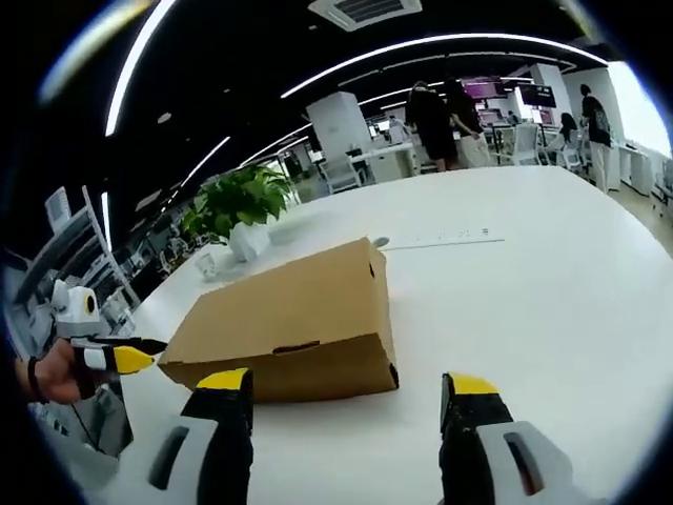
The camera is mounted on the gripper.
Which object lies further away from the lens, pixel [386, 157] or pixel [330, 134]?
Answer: pixel [330, 134]
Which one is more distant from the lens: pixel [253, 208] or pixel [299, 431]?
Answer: pixel [253, 208]
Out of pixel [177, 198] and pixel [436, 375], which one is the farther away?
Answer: pixel [177, 198]
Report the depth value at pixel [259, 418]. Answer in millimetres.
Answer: approximately 201 millimetres
